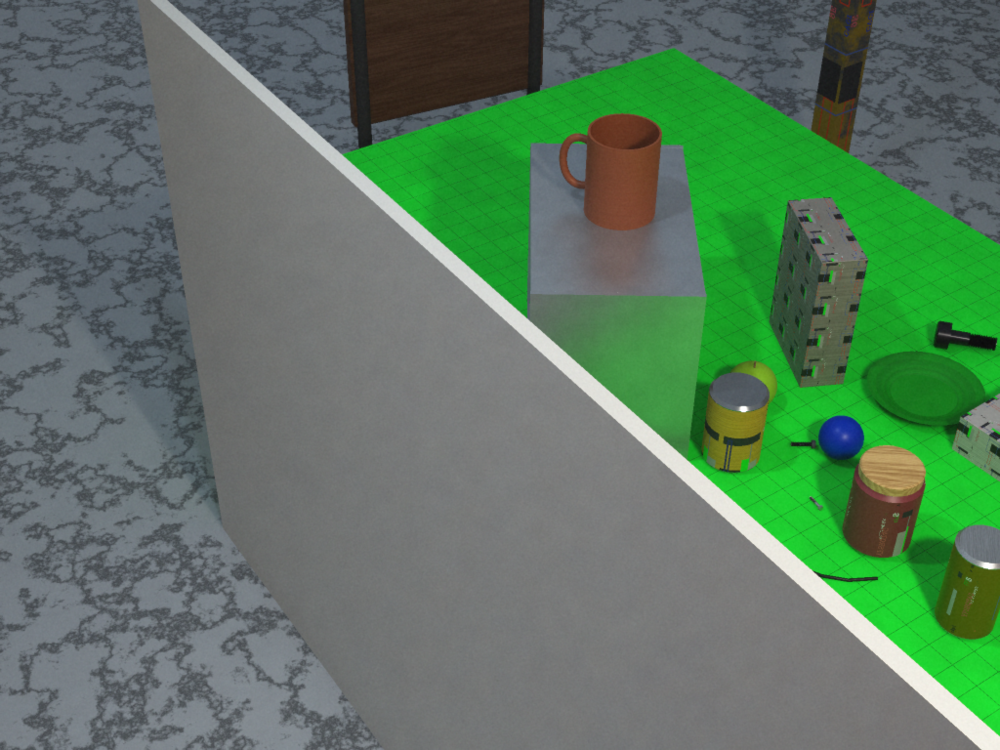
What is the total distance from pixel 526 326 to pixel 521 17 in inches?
63.41

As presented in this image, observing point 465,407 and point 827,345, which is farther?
point 827,345

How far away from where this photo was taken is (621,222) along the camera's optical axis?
5.825ft

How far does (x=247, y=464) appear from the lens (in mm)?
2454

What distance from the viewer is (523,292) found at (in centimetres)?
212.2

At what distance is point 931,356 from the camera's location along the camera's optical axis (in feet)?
6.51

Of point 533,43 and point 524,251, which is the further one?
point 533,43

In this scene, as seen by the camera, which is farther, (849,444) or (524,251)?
(524,251)

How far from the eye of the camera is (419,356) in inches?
65.99

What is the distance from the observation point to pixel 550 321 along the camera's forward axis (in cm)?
170.3

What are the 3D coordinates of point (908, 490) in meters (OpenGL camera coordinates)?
(0.464, -0.131, -1.643)

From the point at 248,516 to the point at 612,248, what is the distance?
1081 millimetres

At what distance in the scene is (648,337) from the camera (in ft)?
5.63

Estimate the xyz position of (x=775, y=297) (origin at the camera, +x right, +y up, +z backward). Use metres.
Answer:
(0.386, 0.109, -2.027)

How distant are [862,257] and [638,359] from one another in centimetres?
33.7

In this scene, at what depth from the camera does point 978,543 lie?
156.3cm

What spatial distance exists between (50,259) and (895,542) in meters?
2.38
